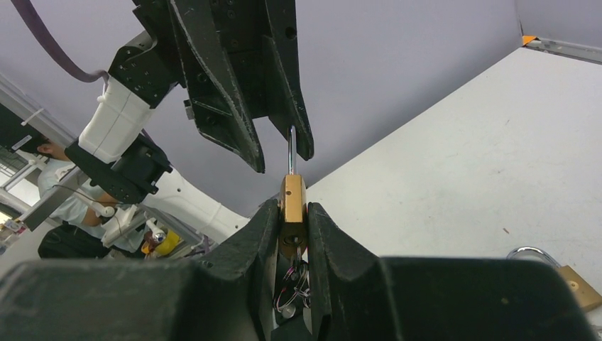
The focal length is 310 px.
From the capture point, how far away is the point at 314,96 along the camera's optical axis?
0.769 m

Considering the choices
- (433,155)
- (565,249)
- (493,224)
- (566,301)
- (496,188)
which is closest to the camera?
(566,301)

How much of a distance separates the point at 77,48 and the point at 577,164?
0.925 m

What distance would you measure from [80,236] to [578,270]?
2.726 m

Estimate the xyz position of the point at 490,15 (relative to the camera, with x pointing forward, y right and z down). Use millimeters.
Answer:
(744, 470, -376)

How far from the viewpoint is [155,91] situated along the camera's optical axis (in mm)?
323

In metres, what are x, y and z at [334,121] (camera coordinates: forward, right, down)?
(0.815, 0.093, -0.129)

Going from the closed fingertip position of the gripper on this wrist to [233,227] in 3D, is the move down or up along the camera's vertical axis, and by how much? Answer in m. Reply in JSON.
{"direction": "down", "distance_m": 0.087}

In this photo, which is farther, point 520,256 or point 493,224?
point 493,224

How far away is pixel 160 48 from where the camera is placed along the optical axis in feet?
0.924

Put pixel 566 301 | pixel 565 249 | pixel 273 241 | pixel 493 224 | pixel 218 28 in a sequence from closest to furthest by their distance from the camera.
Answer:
pixel 566 301 < pixel 273 241 < pixel 218 28 < pixel 565 249 < pixel 493 224

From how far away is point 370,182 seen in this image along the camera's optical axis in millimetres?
723

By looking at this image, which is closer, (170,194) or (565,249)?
(565,249)

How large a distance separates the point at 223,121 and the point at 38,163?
282.4 centimetres

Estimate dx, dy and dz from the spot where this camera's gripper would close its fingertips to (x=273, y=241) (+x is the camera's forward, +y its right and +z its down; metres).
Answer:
(-0.044, -0.006, 0.006)

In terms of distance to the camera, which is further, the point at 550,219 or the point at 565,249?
the point at 550,219

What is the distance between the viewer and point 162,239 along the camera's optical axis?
3.334ft

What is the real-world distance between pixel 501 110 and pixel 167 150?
2.537 feet

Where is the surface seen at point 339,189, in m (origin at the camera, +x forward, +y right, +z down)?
(0.770, 0.102, 0.048)

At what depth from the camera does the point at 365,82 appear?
2.539ft

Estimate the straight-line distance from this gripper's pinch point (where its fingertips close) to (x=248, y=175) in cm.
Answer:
71.8

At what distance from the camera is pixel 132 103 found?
350mm

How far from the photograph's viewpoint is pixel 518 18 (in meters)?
0.761

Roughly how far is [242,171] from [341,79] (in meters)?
0.355

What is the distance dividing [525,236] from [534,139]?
0.676 ft

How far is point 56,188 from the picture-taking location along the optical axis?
0.852 m

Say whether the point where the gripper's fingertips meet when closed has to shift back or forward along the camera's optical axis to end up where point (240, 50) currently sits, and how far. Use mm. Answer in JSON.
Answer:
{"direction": "forward", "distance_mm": 59}
